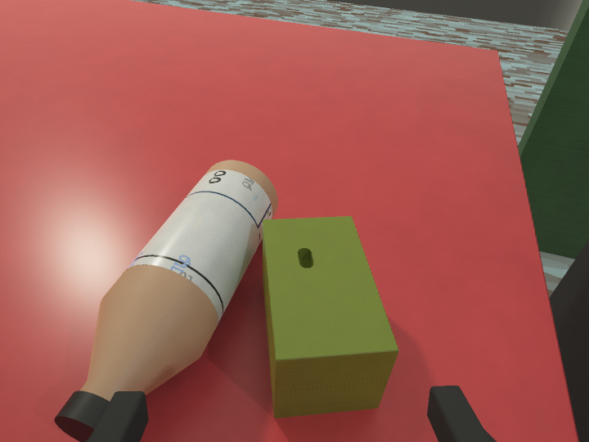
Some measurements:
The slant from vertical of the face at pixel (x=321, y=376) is 0°.
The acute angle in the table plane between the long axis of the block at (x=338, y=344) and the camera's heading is 9°.
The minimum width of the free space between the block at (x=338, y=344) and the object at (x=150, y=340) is 0.6 centimeters.
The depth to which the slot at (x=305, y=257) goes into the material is 0.9 centimeters.
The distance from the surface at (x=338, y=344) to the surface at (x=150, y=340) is 9.8 centimeters.
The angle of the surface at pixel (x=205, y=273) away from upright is 47°.
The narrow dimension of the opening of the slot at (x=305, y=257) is 0.9 centimeters.
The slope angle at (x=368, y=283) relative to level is 0°.
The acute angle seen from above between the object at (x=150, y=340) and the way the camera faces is 14°.
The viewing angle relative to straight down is 50°.
